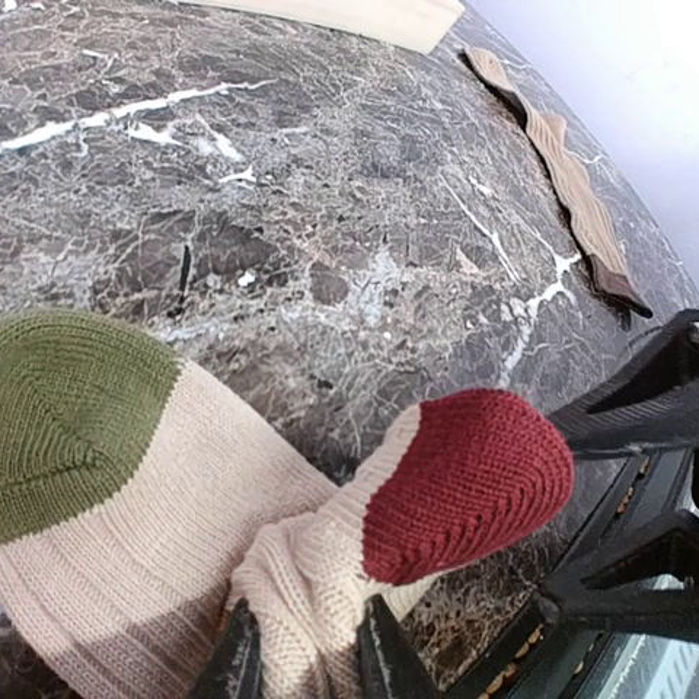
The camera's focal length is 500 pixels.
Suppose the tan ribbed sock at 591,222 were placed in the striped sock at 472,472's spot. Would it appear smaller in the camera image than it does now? no
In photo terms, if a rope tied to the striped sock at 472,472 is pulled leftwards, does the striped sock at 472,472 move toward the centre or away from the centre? toward the centre
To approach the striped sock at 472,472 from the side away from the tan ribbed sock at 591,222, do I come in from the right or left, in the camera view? left
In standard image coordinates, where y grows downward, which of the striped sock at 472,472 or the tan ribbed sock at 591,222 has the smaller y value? the tan ribbed sock
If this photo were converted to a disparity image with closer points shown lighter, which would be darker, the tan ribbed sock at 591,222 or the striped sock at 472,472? the tan ribbed sock
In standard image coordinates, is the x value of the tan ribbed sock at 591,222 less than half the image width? no
